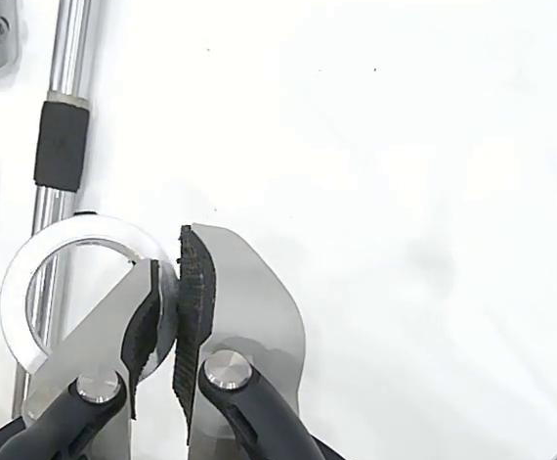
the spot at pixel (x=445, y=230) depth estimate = 15.3 cm
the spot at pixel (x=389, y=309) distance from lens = 15.6 cm
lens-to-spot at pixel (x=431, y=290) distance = 15.4 cm
